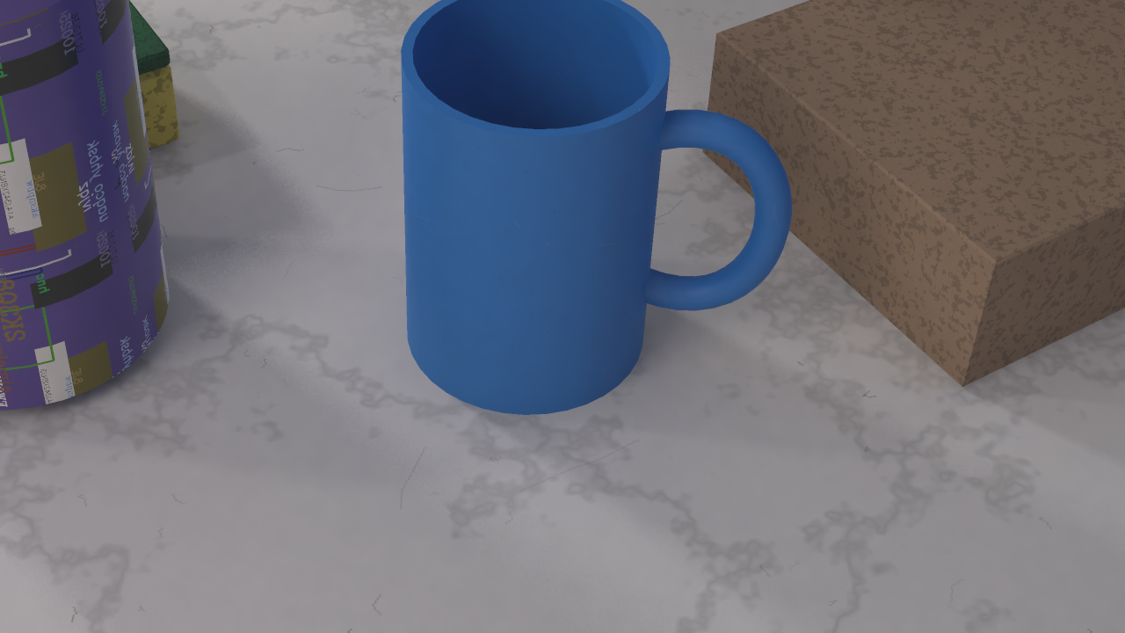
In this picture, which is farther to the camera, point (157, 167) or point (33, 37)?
point (157, 167)

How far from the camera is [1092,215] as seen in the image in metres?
0.519

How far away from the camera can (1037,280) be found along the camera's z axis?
521mm

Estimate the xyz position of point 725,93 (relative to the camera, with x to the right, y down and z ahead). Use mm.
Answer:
(51, -70, 586)

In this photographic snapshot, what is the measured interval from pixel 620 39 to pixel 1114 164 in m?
0.151

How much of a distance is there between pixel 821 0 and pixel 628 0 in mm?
102

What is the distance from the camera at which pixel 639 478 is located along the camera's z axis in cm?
50.5

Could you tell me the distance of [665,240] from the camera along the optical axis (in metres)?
0.578

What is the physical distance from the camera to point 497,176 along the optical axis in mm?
464

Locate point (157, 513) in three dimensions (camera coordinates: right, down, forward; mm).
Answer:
(-106, 52, 489)

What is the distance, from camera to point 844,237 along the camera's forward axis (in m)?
0.559

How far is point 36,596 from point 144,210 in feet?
0.351

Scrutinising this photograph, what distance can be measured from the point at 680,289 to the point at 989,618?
12.3 centimetres

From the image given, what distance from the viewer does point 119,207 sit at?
1.598 ft

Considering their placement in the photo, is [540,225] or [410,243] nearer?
[540,225]

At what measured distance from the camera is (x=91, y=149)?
0.467m

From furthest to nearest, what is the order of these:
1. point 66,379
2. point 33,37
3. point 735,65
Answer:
point 735,65
point 66,379
point 33,37
